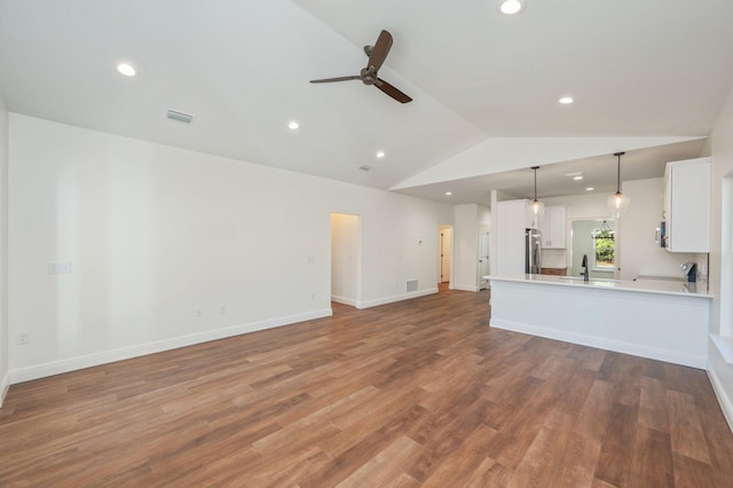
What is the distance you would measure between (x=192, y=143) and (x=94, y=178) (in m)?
1.18

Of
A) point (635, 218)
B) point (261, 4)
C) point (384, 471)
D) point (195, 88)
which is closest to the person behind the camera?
point (384, 471)

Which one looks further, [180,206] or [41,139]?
[180,206]

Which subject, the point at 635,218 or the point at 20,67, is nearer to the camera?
the point at 20,67

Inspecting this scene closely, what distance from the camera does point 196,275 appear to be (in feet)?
14.8

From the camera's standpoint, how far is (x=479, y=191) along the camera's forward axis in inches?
286

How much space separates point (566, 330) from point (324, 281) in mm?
4181

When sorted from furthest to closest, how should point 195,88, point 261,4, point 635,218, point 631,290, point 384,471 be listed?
point 635,218
point 631,290
point 195,88
point 261,4
point 384,471

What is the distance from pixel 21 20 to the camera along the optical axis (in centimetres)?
232

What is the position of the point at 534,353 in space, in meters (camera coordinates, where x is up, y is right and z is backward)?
(-1.46, 2.24, -4.12)

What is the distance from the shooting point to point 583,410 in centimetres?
274

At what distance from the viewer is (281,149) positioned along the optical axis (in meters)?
4.77

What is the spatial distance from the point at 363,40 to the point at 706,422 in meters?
4.37

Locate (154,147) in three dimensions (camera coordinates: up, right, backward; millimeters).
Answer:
(1285, -2820, -4098)

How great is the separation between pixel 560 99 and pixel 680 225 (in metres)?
2.17

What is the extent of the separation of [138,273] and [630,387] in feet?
19.2

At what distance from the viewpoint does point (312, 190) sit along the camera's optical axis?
19.3 ft

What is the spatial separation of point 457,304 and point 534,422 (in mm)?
4828

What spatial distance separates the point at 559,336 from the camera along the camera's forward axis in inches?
184

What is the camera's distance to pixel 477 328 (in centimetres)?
529

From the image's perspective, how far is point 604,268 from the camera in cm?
831

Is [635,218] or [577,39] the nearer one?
[577,39]

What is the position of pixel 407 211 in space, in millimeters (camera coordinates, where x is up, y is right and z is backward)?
(843, 1051, -7977)
